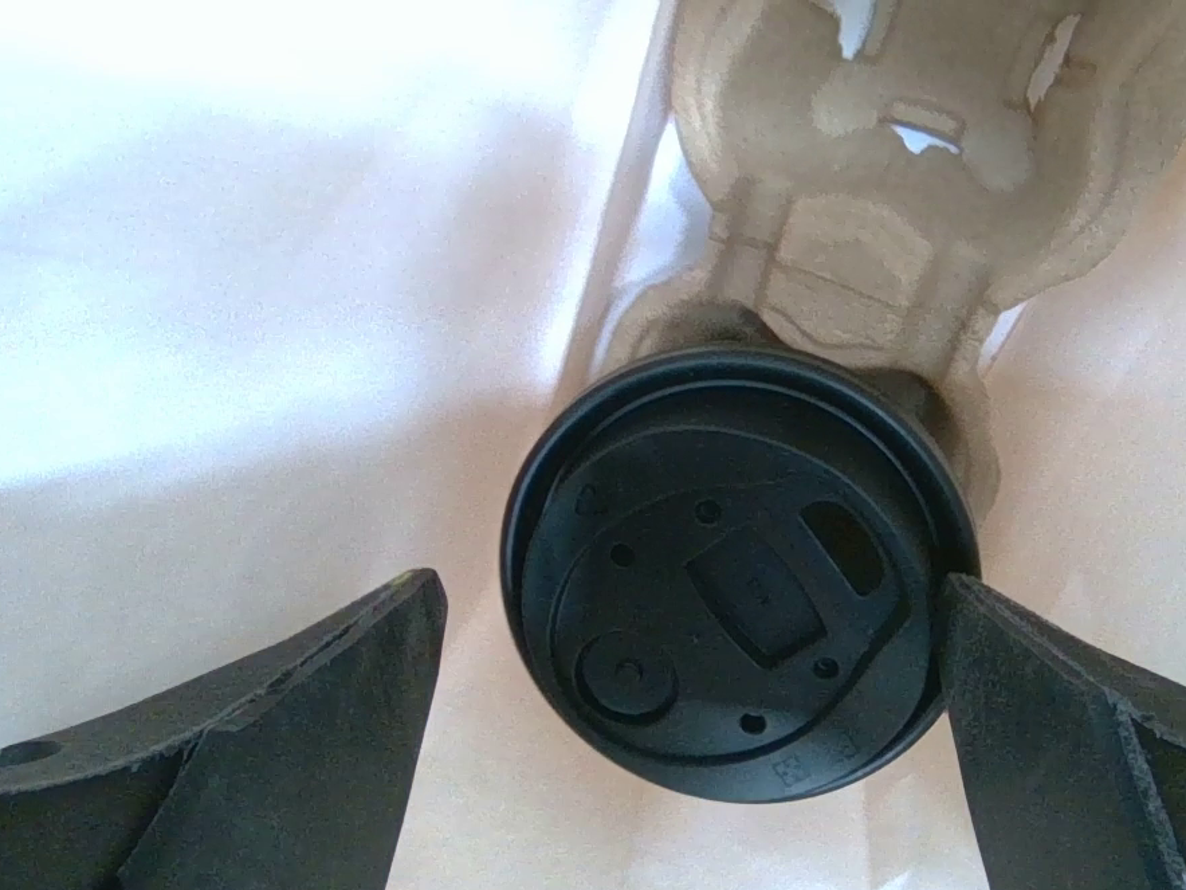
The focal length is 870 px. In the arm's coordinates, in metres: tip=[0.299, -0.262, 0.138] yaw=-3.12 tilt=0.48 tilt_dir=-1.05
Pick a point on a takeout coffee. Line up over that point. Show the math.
Takeout coffee: at (742, 606)
Spot straight below the gripper: (696, 591)
Offset right in the image ≈ 0.008 m
Offset up in the image ≈ -0.003 m
Image right, in the arm's axes = (cos(yaw), sin(yaw)) = (cos(-3.12), sin(-3.12)) = (-1.000, -0.022)
Image up, in the arm's axes = (-sin(yaw), cos(yaw)) = (0.022, -1.000)
Move = offset right × image right + offset up × image up = 0.008 × (-1.000, -0.022) + (-0.003) × (0.022, -1.000) = (-0.008, 0.003) m
Goal = tip + move = (0.299, -0.262) + (-0.008, 0.003) = (0.291, -0.259) m
Length of the move = √((-0.008)² + 0.003²) = 0.009 m
Already lined up (within 0.02 m)? 0.009 < 0.02, so yes
